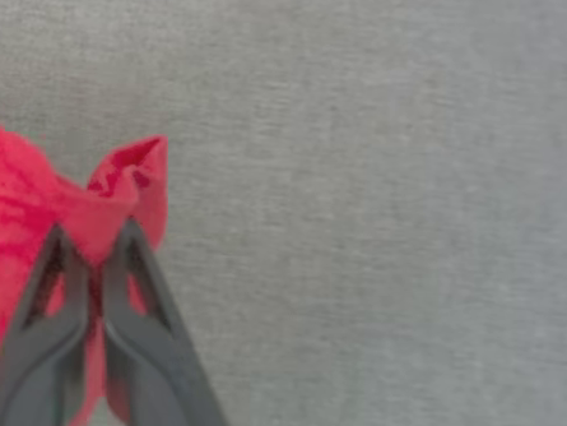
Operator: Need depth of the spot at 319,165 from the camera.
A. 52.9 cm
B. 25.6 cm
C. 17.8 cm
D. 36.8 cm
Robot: B. 25.6 cm
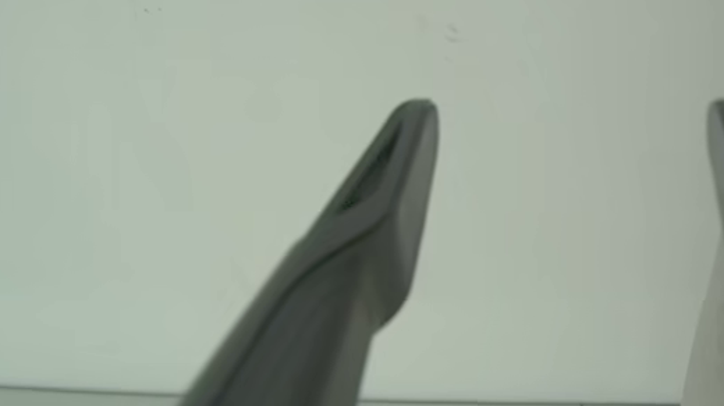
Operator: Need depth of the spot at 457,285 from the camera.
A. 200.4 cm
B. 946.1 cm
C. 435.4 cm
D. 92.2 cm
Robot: D. 92.2 cm
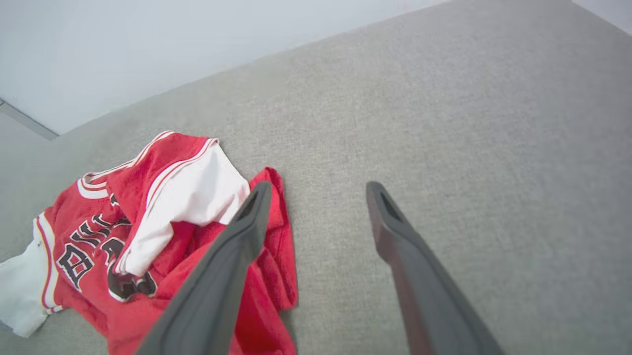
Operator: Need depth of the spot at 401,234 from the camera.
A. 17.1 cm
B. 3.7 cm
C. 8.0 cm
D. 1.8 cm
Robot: C. 8.0 cm
